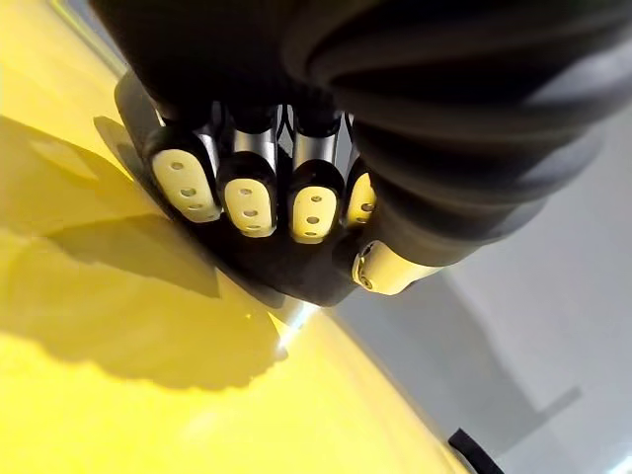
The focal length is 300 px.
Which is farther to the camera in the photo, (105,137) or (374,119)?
(105,137)

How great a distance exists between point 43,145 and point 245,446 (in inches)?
4.08

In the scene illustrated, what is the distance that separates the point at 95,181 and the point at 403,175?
0.098m

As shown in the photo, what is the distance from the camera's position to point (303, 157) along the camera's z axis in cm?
10.3

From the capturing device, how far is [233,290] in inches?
5.02

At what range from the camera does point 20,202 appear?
6.7 cm

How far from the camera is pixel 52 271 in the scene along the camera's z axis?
73 mm

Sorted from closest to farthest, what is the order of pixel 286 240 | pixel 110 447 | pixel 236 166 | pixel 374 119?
pixel 110 447 < pixel 374 119 < pixel 236 166 < pixel 286 240

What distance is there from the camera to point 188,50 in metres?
0.064

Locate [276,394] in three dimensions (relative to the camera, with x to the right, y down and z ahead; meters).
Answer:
(-0.014, 0.049, 0.100)

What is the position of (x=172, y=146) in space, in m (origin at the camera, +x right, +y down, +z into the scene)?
(-0.040, -0.028, 0.081)

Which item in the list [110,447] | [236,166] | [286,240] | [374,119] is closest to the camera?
[110,447]

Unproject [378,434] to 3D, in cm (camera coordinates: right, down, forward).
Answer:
(3.0, 9.2, 14.7)

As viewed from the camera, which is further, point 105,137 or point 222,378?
point 105,137

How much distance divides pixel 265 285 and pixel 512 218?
0.098 m

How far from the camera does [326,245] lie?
11.8 centimetres

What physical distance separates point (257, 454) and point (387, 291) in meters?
0.063

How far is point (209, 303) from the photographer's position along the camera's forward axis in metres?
0.116

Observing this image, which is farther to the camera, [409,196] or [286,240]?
[286,240]

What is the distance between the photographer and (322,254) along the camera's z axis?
123 millimetres

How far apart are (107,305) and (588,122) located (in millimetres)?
105

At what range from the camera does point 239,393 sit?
0.096 m

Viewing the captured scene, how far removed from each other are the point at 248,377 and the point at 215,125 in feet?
0.280
